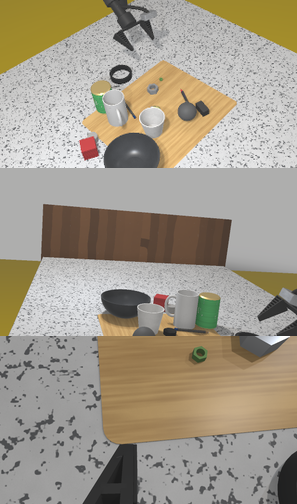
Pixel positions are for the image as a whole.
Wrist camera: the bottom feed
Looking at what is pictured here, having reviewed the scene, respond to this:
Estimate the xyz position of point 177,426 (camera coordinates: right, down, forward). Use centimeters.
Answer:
(2.6, 0.5, 21.1)

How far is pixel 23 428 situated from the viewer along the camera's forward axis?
0.20 metres

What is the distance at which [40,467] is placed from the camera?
19.2cm

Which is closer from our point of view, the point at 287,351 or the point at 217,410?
the point at 217,410

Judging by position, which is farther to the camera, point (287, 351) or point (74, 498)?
point (287, 351)

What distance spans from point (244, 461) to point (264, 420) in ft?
0.14

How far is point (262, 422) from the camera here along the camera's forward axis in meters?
0.22

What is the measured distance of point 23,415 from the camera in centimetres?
20.4

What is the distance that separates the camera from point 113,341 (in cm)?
23.1

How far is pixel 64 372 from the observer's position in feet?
0.72

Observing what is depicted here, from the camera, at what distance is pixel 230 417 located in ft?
0.71

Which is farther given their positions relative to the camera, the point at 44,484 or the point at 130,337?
the point at 130,337

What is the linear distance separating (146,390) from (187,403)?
0.129 feet

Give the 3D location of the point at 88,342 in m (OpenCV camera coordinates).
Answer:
(-0.058, -0.075, 0.230)

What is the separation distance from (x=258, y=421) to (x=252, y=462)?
3.8 cm

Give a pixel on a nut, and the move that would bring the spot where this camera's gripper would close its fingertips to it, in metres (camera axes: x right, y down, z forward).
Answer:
[201,351], offset (0.006, -0.080, 0.137)

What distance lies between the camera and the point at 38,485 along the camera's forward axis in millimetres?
188

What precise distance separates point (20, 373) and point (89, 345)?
6.6 centimetres
